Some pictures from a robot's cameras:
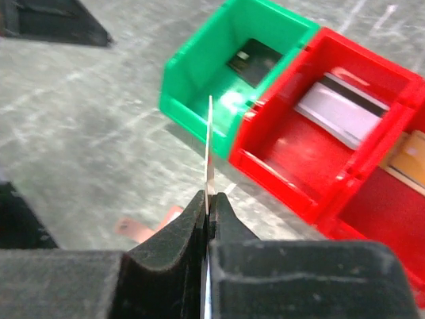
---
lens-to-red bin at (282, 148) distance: 387 millimetres.
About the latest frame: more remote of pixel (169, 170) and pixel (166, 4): Pixel (166, 4).
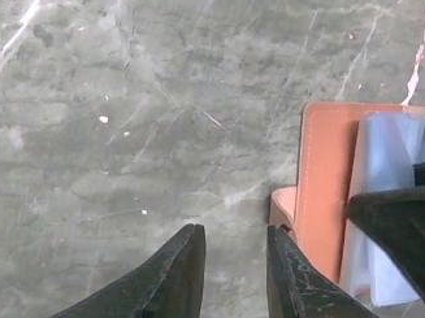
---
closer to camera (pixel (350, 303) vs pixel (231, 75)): Pixel (350, 303).
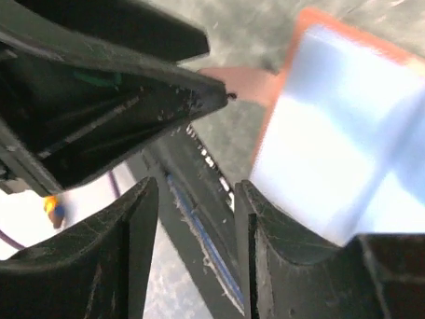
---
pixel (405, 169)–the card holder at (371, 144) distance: 19 millimetres.
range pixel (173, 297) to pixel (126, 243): 318 millimetres.
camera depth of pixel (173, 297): 390 millimetres.
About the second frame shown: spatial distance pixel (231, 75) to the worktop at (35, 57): 81 millimetres.
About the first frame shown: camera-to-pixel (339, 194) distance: 286 millimetres.
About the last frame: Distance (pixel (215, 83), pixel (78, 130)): 58 millimetres.
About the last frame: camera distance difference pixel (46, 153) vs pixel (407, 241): 105 millimetres.
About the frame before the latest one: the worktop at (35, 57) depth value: 203 millimetres.
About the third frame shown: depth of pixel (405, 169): 164 millimetres.
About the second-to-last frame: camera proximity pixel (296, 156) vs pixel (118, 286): Pixel (118, 286).
